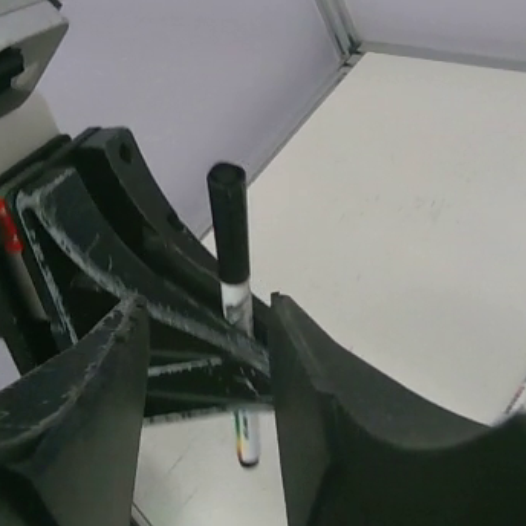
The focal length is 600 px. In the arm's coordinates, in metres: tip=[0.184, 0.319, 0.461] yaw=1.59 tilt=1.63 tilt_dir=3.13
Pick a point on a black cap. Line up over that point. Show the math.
Black cap: pixel (228, 178)
Going straight down, the gripper lands: below the image
Gap right in the image ≈ 0.005 m
Gap up in the image ≈ 0.049 m
Image right, in the arm's axes = (cos(yaw), sin(yaw)) = (cos(1.59), sin(1.59)) = (-0.019, 1.000)
Image up, in the arm's axes = (-sin(yaw), cos(yaw)) = (-1.000, -0.019)
Move = gap right · image right + gap up · image up = 0.005 · (-0.019, 1.000) + 0.049 · (-1.000, -0.019) = (-0.049, 0.004) m
New position = tip + move = (0.184, 0.319) + (-0.049, 0.004) = (0.135, 0.323) m
Length of the move = √((-0.049)² + 0.004²) = 0.049 m
Lined up already (within 0.02 m)? 0.049 ≥ 0.02, so no
